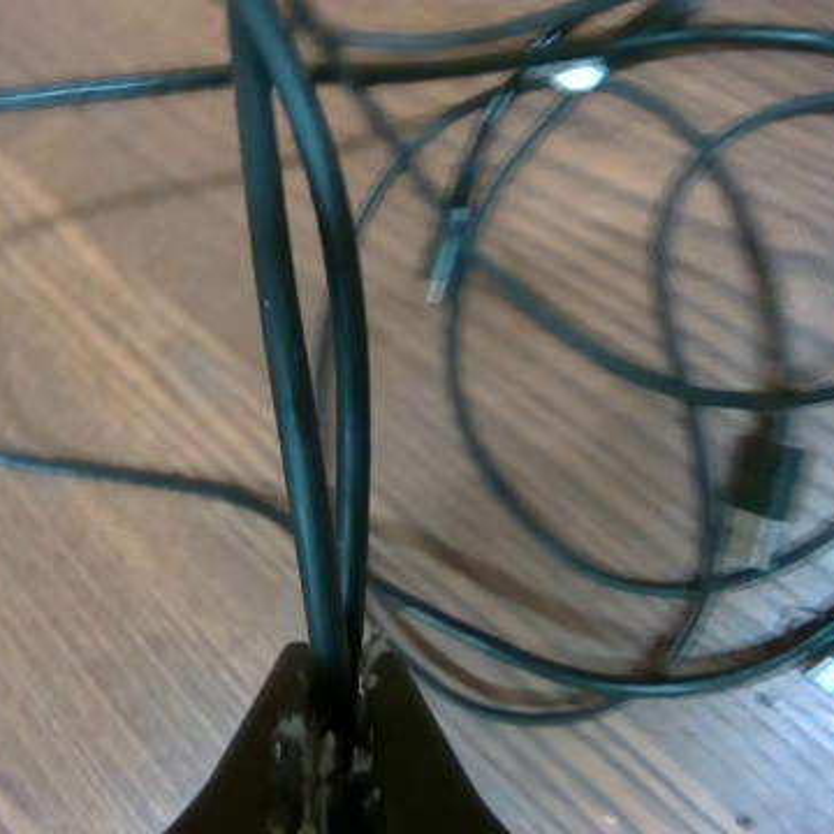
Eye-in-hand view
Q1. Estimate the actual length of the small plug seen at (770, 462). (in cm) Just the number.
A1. 3.4

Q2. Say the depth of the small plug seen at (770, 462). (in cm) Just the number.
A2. 18.3

